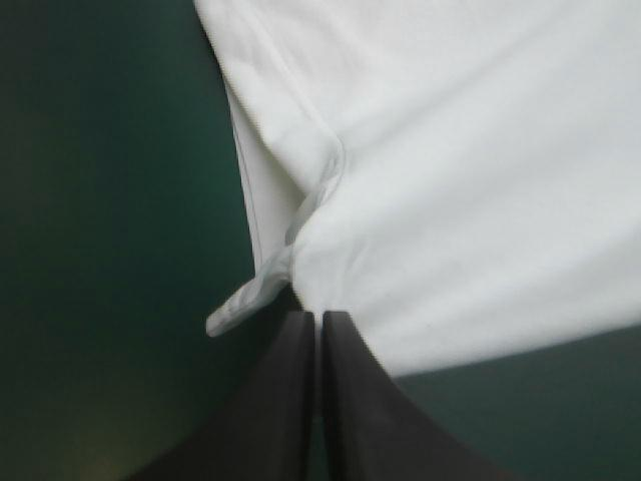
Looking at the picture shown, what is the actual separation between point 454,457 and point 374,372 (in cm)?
2.6

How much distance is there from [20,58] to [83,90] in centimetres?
4.3

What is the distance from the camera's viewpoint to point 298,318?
0.365 feet

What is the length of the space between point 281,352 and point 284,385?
0.012 metres

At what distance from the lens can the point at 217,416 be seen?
0.075 metres

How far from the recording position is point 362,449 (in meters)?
0.065

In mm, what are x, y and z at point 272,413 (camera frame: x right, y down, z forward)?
(-7, 30, 75)

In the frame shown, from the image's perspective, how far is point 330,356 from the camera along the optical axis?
9.6 centimetres

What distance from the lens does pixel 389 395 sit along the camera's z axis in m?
0.081

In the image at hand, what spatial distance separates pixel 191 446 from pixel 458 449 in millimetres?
35

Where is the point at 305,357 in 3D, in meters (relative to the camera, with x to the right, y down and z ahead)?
(-0.002, 0.027, 0.095)

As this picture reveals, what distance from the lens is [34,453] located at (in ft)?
0.766

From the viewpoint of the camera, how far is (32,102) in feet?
0.910

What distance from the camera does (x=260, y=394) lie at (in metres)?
0.080

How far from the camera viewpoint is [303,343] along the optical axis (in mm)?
99

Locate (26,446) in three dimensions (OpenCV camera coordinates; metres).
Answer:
(-0.136, 0.108, 0.234)
